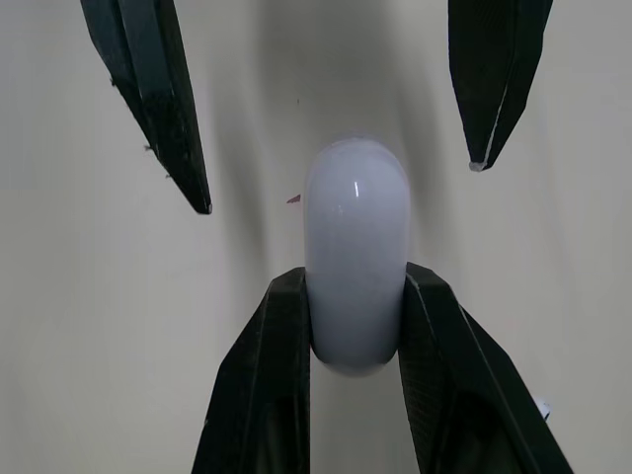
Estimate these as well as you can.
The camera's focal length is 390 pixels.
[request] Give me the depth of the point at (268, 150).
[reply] 0.180 m, roughly.
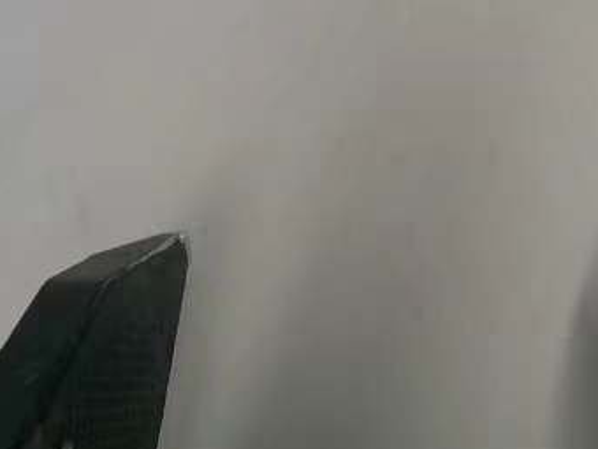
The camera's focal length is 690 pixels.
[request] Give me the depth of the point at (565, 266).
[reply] 0.117 m, roughly.
